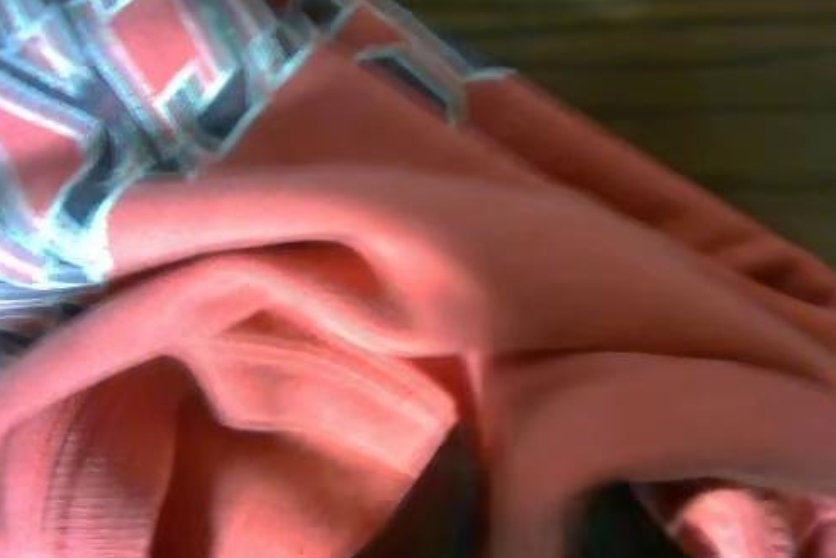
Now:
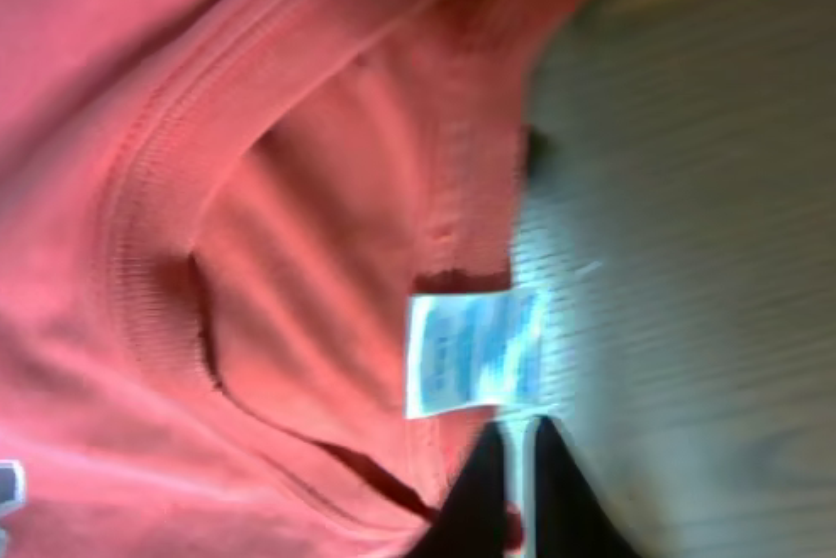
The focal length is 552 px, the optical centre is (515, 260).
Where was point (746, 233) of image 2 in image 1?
out of view
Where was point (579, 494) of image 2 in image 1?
on the gripper
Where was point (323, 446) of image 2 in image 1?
out of view
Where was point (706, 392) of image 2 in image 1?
out of view
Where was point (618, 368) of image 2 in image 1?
out of view
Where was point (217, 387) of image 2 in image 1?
out of view
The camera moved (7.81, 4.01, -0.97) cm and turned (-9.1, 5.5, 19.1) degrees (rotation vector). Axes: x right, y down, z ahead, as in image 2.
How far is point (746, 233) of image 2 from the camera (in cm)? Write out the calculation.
Match in image 1: out of view, so can't triangulate
Estimated depth ~ 18.5 cm
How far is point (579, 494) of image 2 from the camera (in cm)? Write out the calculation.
Match in image 1: it moves with the camera, so can't triangulate
Estimated depth ~ 6.8 cm
